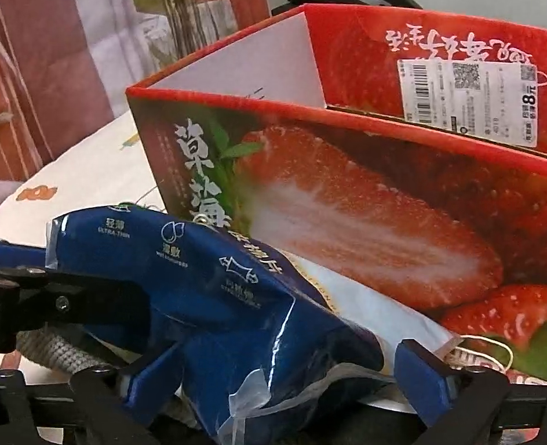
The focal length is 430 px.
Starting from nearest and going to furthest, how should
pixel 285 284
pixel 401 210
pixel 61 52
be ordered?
pixel 285 284 < pixel 401 210 < pixel 61 52

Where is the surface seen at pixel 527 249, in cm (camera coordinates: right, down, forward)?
(10.5, 1.0, 15.6)

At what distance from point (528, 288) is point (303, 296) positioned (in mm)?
112

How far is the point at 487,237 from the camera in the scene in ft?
0.546

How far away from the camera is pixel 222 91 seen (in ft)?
1.097

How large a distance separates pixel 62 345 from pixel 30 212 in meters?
0.305

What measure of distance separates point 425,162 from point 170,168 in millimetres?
178

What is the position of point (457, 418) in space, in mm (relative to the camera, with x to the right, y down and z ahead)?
(34, 36, 69)

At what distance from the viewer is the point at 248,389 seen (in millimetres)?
117

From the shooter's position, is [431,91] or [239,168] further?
[431,91]

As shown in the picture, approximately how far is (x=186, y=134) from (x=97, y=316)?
0.144 meters

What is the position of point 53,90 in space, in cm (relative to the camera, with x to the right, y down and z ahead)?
(-28.1, -17.1, 48.3)

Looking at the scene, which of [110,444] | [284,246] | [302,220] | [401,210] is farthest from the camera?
[284,246]

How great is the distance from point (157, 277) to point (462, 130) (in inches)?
12.72

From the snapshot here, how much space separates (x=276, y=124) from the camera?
204 mm

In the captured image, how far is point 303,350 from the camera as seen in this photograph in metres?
0.120

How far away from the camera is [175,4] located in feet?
1.960

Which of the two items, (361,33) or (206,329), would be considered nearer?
(206,329)

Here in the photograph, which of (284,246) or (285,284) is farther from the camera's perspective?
(284,246)

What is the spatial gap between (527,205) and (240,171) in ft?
0.497

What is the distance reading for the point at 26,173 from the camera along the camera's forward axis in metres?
0.482

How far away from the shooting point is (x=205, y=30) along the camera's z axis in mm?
661

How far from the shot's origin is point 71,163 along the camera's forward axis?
1.606 ft
